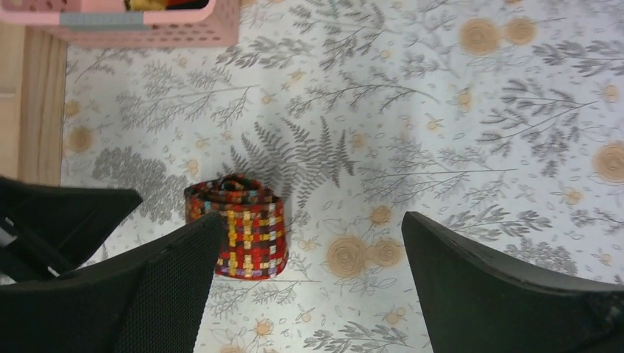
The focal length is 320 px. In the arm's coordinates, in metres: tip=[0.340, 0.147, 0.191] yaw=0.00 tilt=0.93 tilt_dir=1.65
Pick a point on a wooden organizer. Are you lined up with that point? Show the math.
Wooden organizer: pixel (33, 58)
Spot straight below the gripper: (334, 206)
Offset right in the picture ≈ -0.316 m
Offset up in the picture ≈ 0.159 m
Picture right, in the arm's axes = (cos(yaw), sin(yaw)) = (cos(0.00), sin(0.00)) = (1.000, 0.000)
Picture up, in the arm's axes = (-sin(yaw), cos(yaw)) = (0.000, 1.000)
Move = offset right × picture right + offset up × picture up = -0.316 × (1.000, 0.000) + 0.159 × (0.000, 1.000) = (-0.316, 0.159) m
Target = tip + move = (0.340, 0.147) + (-0.316, 0.159) = (0.024, 0.306) m
Length of the move = √((-0.316)² + 0.159²) = 0.354 m
Lined up (within 0.02 m)? 0.354 ≥ 0.02, so no
